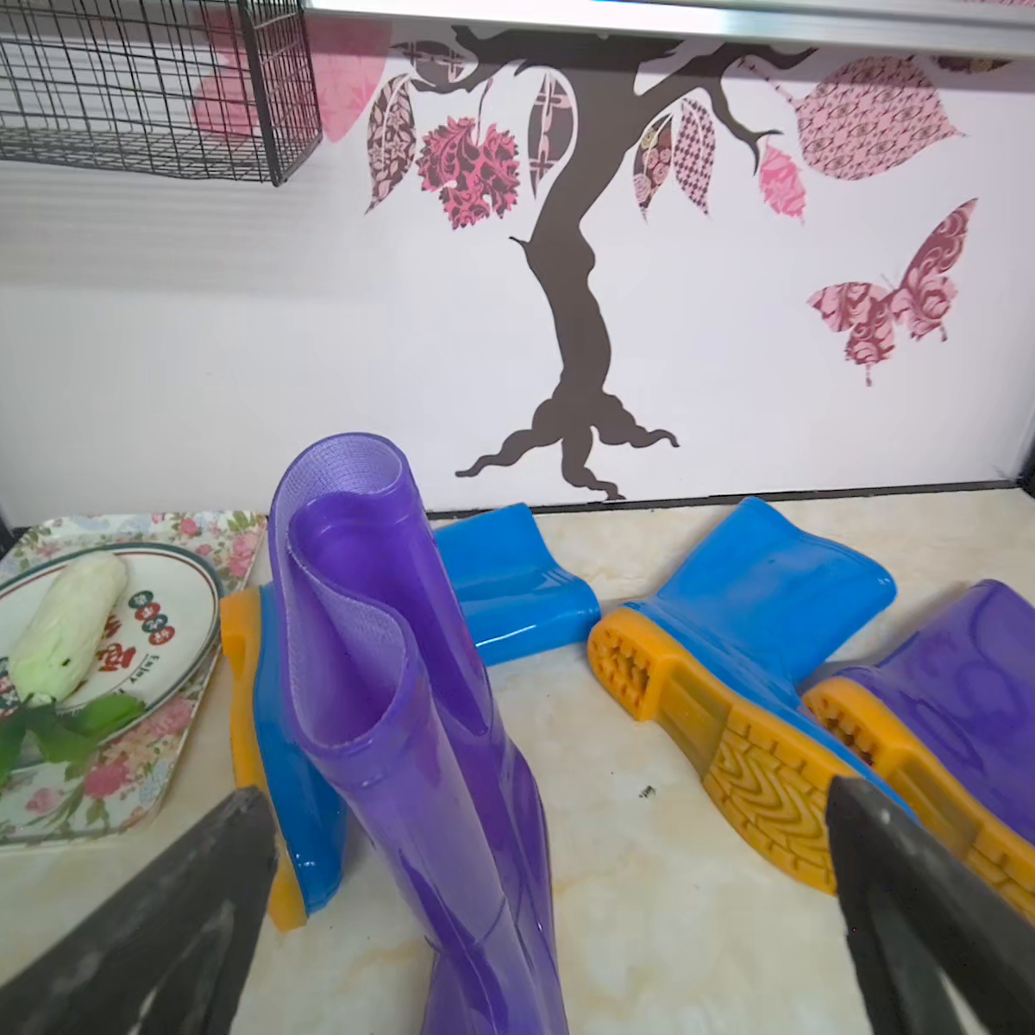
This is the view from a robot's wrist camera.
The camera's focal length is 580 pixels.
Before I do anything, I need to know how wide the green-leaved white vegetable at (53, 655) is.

roughly 4.9 cm

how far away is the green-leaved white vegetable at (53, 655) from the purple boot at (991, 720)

roughly 65.7 cm

